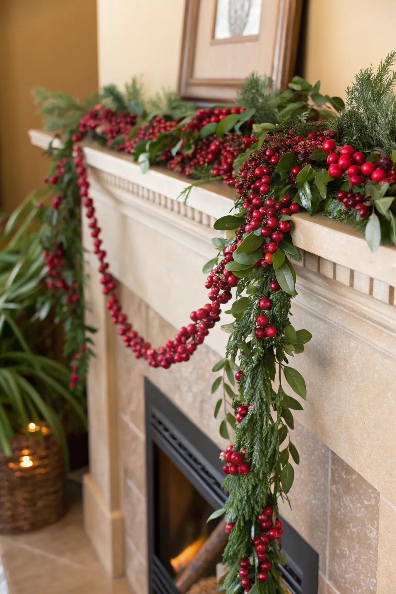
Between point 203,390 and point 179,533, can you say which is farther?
point 179,533

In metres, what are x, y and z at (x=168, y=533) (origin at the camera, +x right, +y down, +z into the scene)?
(-0.08, 0.67, 1.76)

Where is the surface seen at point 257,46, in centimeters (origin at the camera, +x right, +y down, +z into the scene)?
(11, -48, 118)

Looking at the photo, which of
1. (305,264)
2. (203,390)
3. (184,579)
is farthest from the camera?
(184,579)

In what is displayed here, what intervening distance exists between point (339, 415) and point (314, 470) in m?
0.20

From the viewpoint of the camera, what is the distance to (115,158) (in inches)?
54.5

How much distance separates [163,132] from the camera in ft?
3.88

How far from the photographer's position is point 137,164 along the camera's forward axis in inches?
50.6

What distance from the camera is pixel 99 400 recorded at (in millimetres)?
2066

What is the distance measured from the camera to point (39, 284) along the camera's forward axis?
2.17 meters

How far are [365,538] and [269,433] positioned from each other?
0.23 meters

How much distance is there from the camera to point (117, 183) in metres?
1.51

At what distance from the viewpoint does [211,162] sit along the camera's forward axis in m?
1.06

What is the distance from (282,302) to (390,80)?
289 millimetres

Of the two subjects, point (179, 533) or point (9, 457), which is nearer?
point (179, 533)

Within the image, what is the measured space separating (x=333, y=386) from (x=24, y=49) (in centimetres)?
270

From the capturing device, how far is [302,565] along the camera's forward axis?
106 cm

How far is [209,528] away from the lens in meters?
1.65

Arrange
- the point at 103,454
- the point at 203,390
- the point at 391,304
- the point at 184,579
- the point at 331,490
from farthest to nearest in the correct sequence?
the point at 103,454
the point at 184,579
the point at 203,390
the point at 331,490
the point at 391,304

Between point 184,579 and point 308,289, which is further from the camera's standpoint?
point 184,579

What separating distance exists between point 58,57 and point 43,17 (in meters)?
0.18

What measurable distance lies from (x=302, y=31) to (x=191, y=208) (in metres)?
0.37

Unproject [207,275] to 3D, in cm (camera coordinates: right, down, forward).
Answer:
(2, -4, 121)
